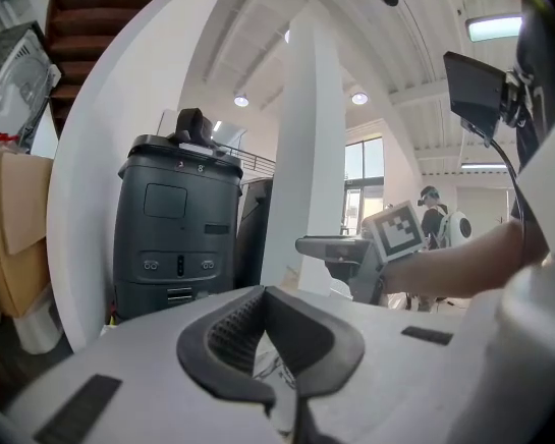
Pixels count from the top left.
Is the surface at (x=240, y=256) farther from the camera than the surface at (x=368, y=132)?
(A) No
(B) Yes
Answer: A
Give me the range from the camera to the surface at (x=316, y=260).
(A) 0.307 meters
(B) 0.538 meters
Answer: B
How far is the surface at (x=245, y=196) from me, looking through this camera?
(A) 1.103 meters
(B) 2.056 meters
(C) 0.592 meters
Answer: A
